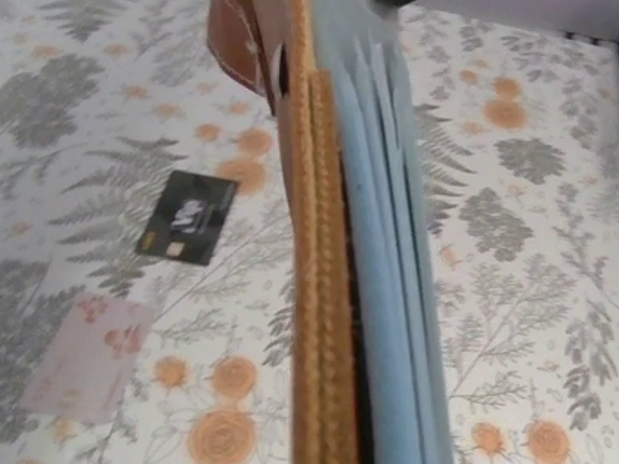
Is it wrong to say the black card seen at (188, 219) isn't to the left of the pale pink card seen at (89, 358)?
No.
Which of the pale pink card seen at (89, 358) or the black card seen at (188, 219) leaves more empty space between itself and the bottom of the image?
The black card.
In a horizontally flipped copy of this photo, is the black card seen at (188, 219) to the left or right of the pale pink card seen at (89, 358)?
Left.
